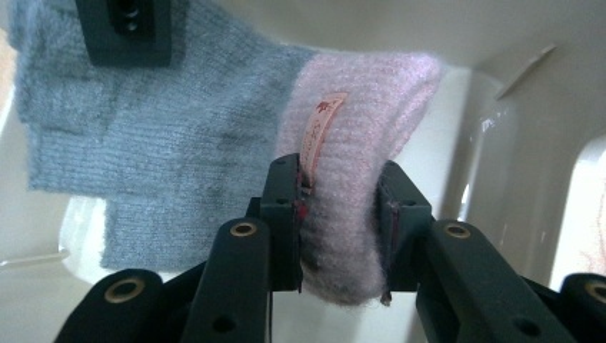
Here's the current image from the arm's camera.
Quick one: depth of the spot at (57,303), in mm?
Roughly 168 millimeters from the viewpoint.
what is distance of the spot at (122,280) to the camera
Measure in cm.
Estimated at 5.6 centimeters.
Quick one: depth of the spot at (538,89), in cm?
Depth: 13.1 centimeters.
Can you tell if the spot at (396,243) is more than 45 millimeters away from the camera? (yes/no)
Yes.
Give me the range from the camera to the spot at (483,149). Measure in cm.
That's 14.9 centimeters.
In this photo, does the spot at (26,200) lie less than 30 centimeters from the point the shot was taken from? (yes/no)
Yes.
